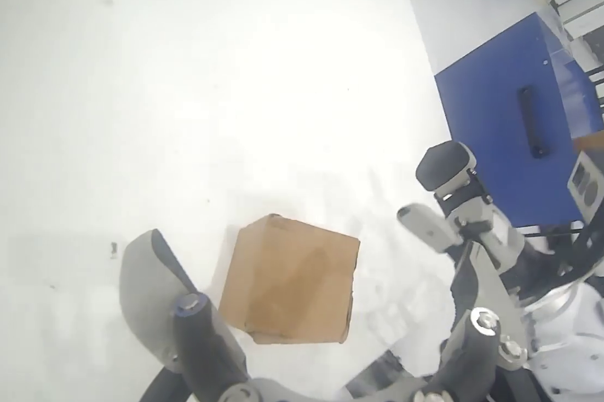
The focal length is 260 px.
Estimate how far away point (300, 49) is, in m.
0.31
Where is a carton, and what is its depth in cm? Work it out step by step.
Location: (292, 280)
Edge pixels: (278, 343), (304, 223)
Apparent span = √((304 − 278)² + (343 − 223)²) = 123 px
Physical span ≈ 8.4 cm
Depth = focal length × physical span / apparent span = 260 × 8.4 / 123 = 17.8 cm
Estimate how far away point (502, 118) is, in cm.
51.9
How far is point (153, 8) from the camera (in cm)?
21.9
